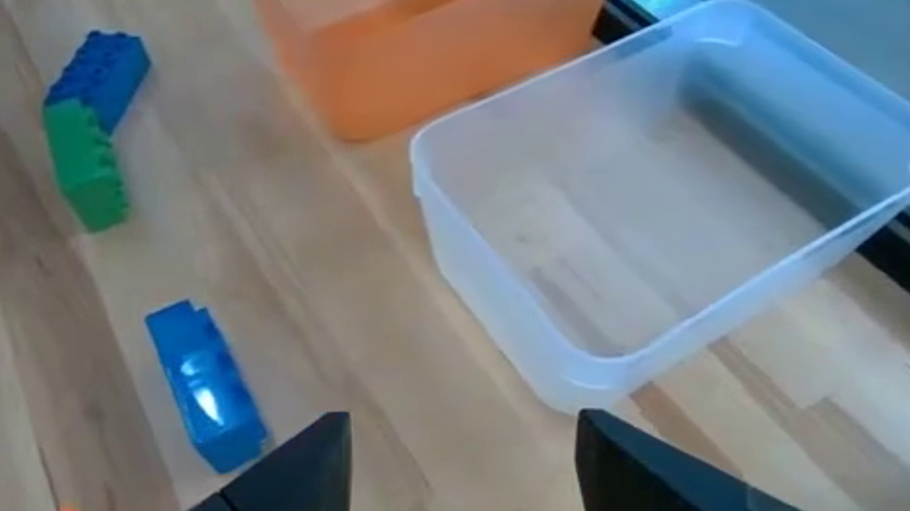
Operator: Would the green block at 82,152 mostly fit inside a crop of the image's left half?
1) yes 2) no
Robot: 1
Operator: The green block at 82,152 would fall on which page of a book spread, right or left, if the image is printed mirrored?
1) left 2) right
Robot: 2
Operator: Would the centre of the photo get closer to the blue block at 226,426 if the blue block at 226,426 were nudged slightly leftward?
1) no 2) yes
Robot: 1
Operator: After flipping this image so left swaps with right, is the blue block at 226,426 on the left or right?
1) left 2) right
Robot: 2
